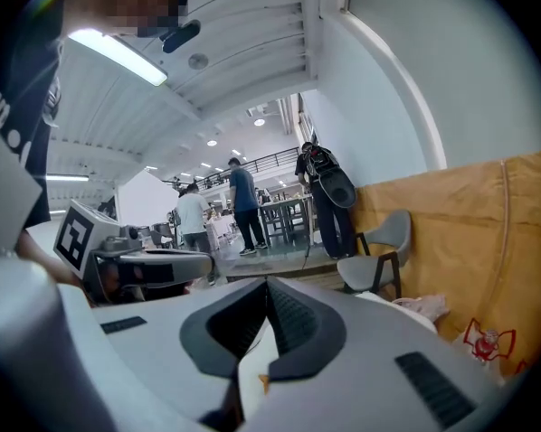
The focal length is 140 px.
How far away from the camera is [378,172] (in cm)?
97.0

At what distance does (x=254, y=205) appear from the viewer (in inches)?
90.73

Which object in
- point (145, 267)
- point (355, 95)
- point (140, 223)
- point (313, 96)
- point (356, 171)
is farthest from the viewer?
point (140, 223)

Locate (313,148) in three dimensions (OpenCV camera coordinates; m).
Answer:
(0.513, -0.791, 1.464)

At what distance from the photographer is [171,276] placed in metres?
0.12

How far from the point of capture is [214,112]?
171.7cm

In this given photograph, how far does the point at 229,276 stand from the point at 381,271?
5.793 ft

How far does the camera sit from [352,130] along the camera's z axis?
1171 mm

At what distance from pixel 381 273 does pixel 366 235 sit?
477mm

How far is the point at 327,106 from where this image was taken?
1.50 metres

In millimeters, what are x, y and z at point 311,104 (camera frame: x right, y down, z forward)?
(829, -2173, 2136)

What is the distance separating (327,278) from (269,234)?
1.41 metres

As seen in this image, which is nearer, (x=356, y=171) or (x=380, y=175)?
(x=380, y=175)

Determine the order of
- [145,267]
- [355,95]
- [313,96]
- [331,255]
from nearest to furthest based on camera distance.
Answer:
1. [145,267]
2. [355,95]
3. [331,255]
4. [313,96]

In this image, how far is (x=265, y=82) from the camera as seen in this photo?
150.0 centimetres

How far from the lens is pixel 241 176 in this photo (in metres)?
2.21

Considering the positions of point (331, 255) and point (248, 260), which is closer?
point (331, 255)

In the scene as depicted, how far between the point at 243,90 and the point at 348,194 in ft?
6.85

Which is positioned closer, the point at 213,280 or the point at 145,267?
the point at 145,267

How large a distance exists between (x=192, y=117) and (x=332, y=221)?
255.3 cm

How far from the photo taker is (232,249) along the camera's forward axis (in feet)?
9.26

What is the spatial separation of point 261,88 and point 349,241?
242.4 cm

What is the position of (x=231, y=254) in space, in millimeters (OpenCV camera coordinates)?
(-770, 763, 2571)
